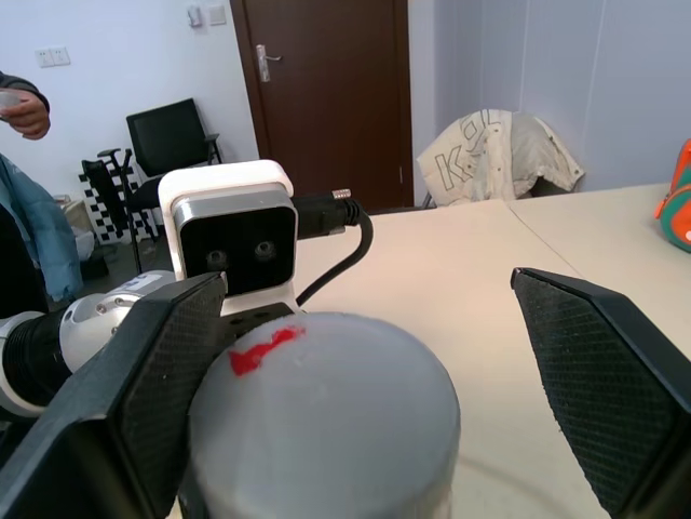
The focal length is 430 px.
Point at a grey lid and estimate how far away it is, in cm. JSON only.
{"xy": [337, 424], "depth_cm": 6.9}
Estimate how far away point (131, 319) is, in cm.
6.9
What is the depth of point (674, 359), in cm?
6.0
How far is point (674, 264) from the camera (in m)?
0.464
